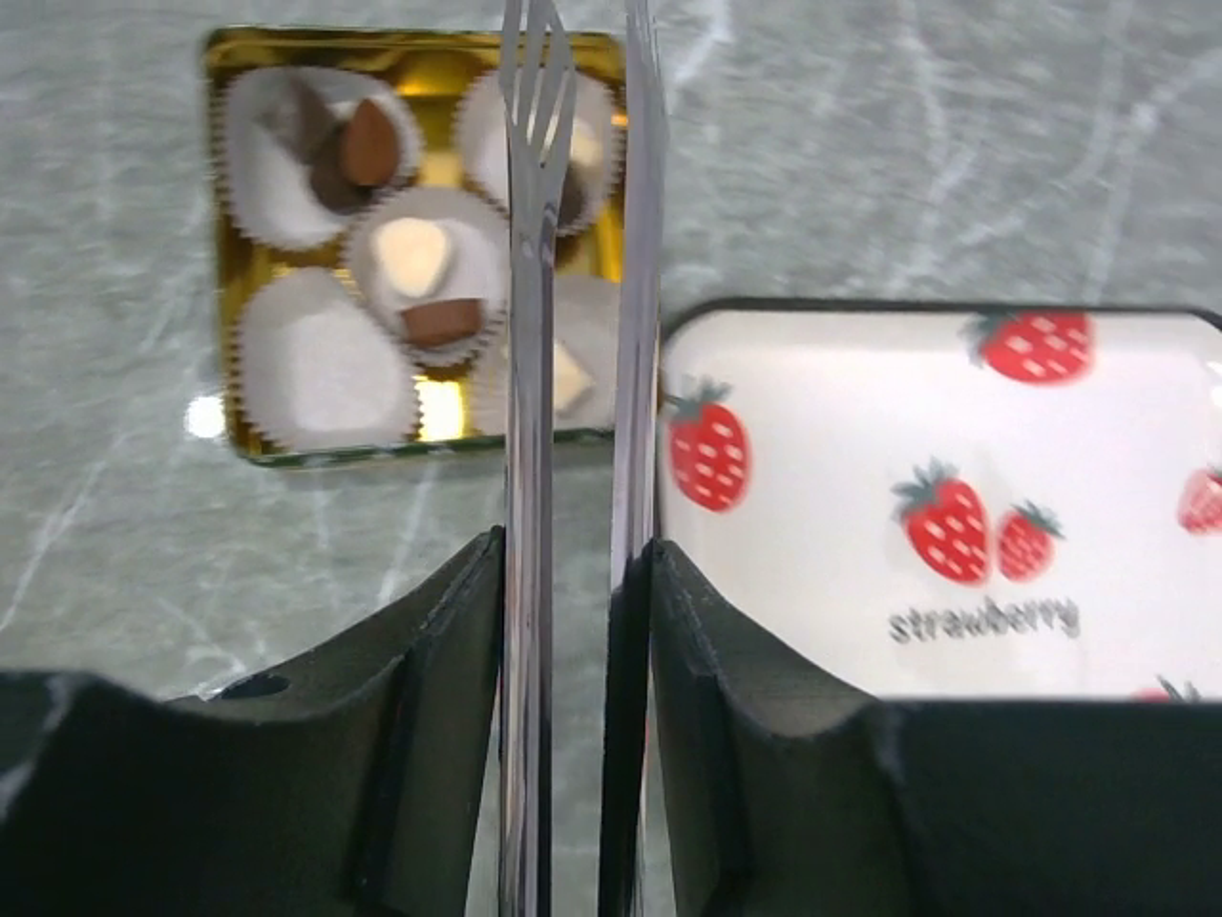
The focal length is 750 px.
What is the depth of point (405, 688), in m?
0.076
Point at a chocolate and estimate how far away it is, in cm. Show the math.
Location: (440, 323)
Endpoints: (406, 330), (481, 315)
Size in pixels = √((481 − 406)² + (330 − 315)²) = 76 px
Physical size ≈ 3.2 cm
Distance from the camera = focal length × physical size / size in pixels = 750 × 3.2 / 76 = 31.6 cm
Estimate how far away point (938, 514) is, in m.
0.380
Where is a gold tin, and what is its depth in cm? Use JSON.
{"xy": [430, 67], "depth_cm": 32.6}
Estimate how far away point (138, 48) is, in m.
0.328
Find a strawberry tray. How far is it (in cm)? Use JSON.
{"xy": [961, 501], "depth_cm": 38.3}
